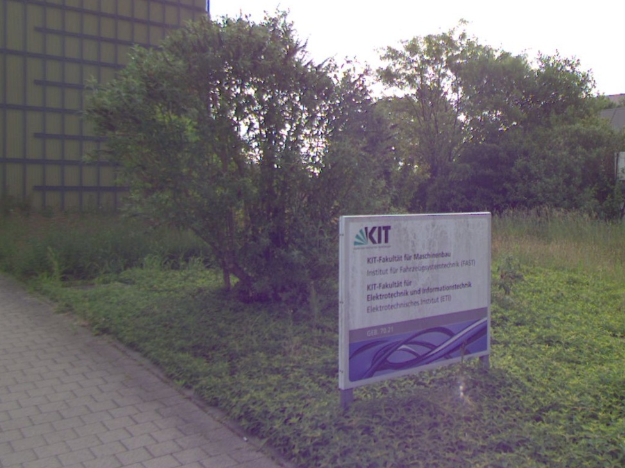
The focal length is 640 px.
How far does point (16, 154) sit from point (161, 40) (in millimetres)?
10247

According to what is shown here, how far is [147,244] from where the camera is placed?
9.49 meters

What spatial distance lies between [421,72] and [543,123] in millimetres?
4801

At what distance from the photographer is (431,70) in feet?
68.2

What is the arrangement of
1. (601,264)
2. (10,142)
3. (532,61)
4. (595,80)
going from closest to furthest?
(601,264) < (10,142) < (532,61) < (595,80)

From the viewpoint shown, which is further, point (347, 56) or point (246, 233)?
point (347, 56)

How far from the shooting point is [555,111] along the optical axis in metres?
21.2

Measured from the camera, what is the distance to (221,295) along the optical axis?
7520mm

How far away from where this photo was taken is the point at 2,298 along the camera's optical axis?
25.0 ft

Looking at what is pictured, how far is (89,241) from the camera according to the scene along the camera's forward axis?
9.13 m

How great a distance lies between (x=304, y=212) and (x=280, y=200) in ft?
1.68

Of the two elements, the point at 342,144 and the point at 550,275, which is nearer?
the point at 342,144

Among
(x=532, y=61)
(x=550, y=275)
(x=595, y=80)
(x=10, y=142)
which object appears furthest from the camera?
(x=595, y=80)

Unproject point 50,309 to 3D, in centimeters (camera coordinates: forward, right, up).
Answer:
(695, -266, -73)

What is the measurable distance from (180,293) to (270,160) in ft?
7.13

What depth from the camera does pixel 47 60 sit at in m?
15.4

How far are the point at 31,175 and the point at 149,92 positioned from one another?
34.5ft

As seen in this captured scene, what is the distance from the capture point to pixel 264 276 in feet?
21.9

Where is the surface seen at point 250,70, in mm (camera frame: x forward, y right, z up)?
(6011, -570, 1483)

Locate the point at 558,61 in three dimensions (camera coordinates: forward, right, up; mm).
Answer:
(22453, 9133, 6145)

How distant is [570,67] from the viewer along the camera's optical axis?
2311cm

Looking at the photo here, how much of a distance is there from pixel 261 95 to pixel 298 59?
1.82 feet

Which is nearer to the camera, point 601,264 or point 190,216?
point 190,216
